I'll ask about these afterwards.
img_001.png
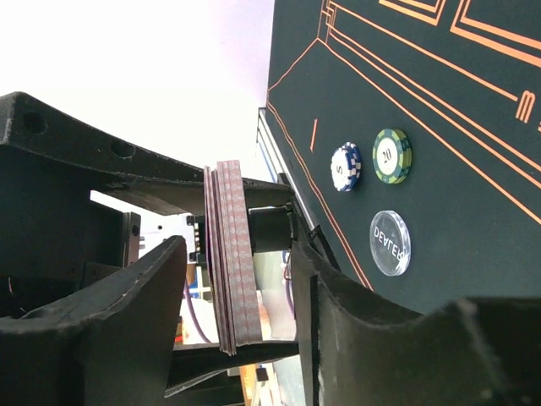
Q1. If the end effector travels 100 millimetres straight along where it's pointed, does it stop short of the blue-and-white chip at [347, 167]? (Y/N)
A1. Y

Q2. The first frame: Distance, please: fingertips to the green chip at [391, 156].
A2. 163 millimetres

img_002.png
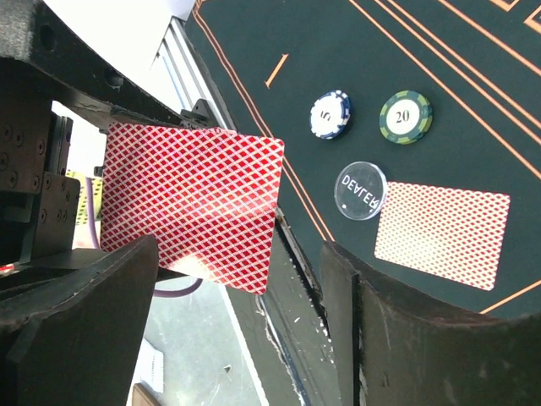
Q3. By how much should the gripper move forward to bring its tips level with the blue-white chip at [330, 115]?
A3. 187 millimetres

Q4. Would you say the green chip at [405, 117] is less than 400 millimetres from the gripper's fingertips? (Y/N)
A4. Y

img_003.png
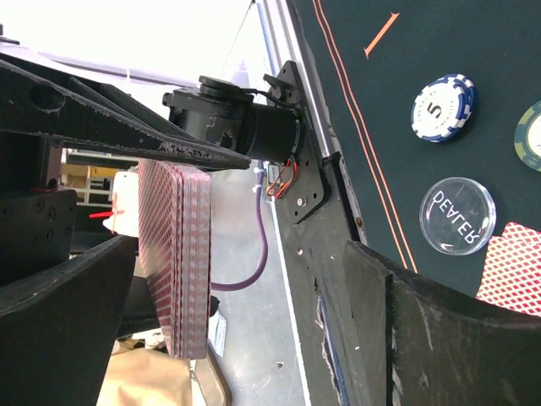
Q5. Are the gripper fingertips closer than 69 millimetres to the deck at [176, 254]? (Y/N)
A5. Y

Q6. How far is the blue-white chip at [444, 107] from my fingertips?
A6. 174 millimetres

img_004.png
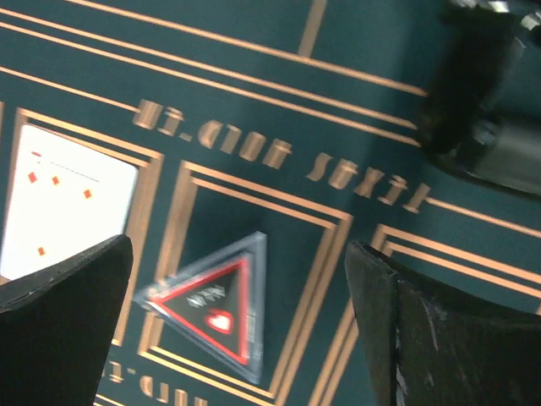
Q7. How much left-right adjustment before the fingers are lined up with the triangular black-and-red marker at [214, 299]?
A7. 12 millimetres to the left

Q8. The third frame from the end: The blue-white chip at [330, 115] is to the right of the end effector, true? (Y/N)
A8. Y

